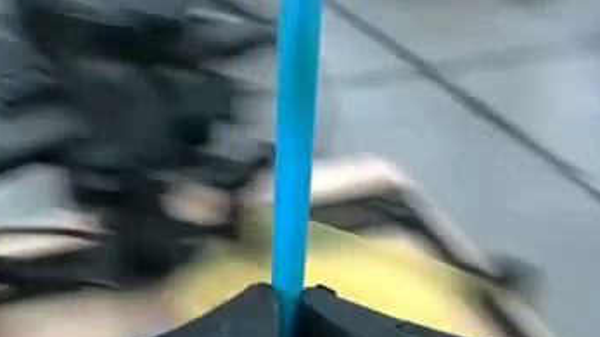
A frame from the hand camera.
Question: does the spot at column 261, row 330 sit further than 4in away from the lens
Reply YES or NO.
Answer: NO.

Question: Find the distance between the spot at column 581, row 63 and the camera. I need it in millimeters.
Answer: 3559mm.

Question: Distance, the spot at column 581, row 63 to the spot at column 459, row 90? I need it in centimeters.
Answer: 85.9cm.

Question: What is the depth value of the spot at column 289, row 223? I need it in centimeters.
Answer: 10.1cm.

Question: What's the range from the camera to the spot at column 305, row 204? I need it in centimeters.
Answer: 10.2cm.

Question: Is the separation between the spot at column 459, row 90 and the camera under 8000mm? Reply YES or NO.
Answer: YES.

